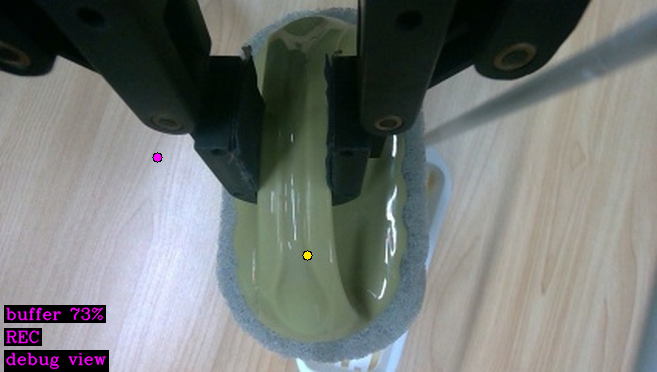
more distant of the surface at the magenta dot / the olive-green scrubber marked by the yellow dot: surface at the magenta dot
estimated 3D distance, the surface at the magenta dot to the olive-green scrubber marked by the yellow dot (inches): 7
